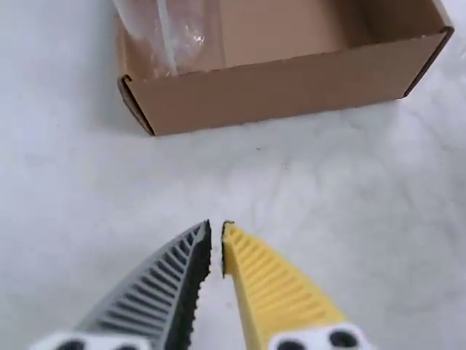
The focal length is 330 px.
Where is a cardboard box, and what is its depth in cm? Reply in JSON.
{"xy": [277, 94], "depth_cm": 16.8}
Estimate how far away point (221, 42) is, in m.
0.219
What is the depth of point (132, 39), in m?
0.143
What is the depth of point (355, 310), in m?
0.153
